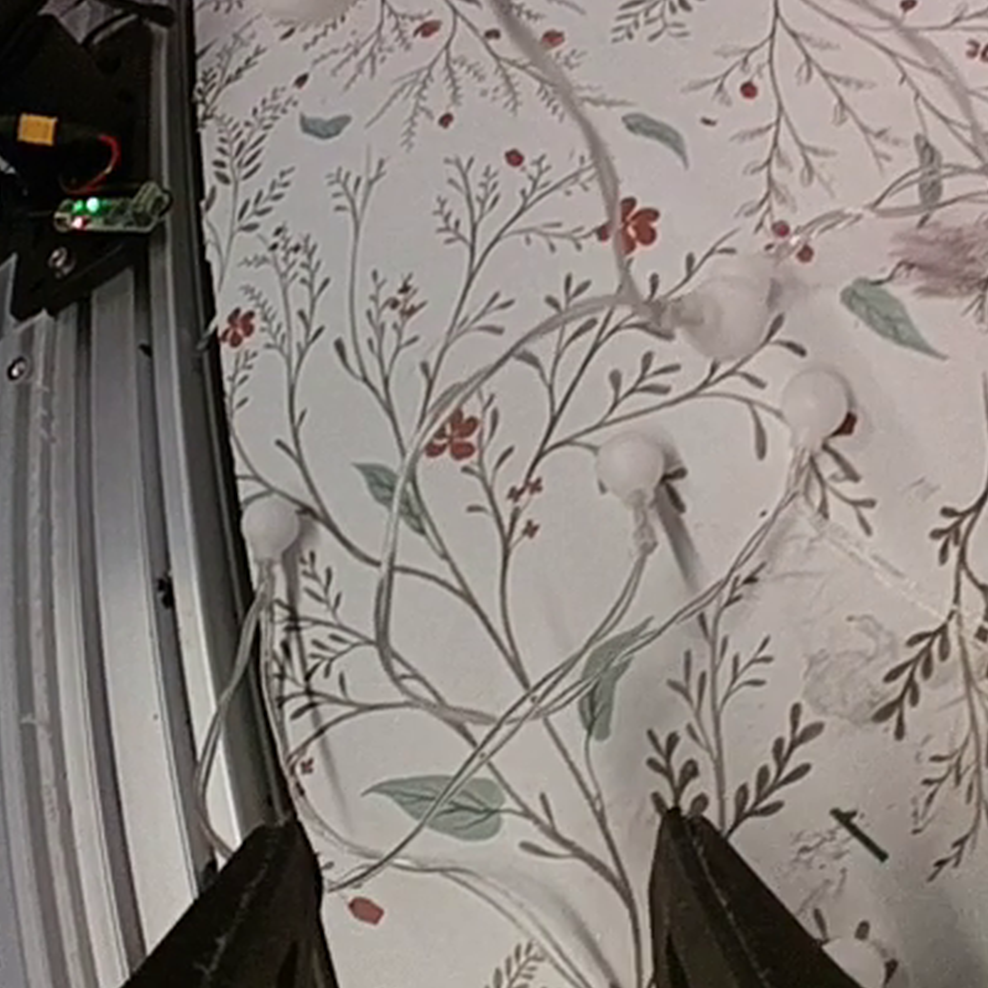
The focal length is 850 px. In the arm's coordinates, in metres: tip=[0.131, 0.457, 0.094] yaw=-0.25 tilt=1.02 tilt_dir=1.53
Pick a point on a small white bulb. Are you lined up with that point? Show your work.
Small white bulb: pixel (818, 394)
Where the gripper would land, going straight down: (608, 865)
Gap right in the image: about 0.061 m
Gap up in the image: about 0.099 m
Image right, in the arm's axes = (cos(yaw), sin(yaw)) = (cos(-0.25), sin(-0.25)) = (0.969, -0.247)
Image up, in the arm's axes = (-sin(yaw), cos(yaw)) = (0.247, 0.969)
Move = gap right * image right + gap up * image up = 0.061 * (0.969, -0.247) + 0.099 * (0.247, 0.969) = (0.084, 0.081) m
Target = tip + move = (0.131, 0.457) + (0.084, 0.081) = (0.215, 0.538) m
Distance to move = sqrt(0.084^2 + 0.081^2) = 0.117 m
Lined up (within 0.02 m)? 0.117 >= 0.02, so no
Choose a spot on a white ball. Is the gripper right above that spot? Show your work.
White ball: pixel (630, 464)
Where the gripper would land, going straight down: (608, 865)
Gap right in the image: about 0.014 m
Gap up in the image: about 0.091 m
Image right, in the arm's axes = (cos(yaw), sin(yaw)) = (cos(-0.25), sin(-0.25)) = (0.969, -0.247)
Image up, in the arm's axes = (-sin(yaw), cos(yaw)) = (0.247, 0.969)
Move = gap right * image right + gap up * image up = 0.014 * (0.969, -0.247) + 0.091 * (0.247, 0.969) = (0.036, 0.085) m
Target = tip + move = (0.131, 0.457) + (0.036, 0.085) = (0.167, 0.542) m
Distance to move = sqrt(0.036^2 + 0.085^2) = 0.092 m
Lined up (within 0.02 m)? 0.092 >= 0.02, so no
